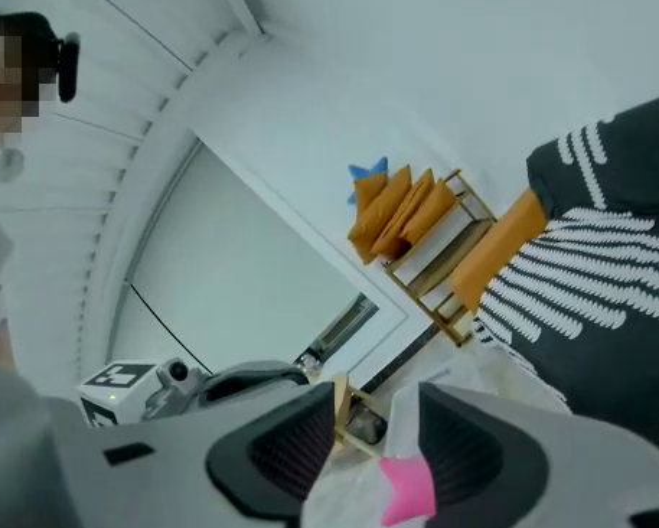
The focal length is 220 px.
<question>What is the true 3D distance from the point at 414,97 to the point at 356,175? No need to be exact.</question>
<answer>0.6 meters</answer>
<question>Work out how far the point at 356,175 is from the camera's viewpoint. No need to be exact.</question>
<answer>1.3 meters</answer>
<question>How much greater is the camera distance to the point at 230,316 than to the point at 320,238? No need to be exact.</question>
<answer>0.4 meters</answer>
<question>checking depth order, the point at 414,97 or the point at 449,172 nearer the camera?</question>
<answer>The point at 414,97</answer>
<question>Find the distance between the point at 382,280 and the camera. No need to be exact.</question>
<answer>1.5 meters</answer>
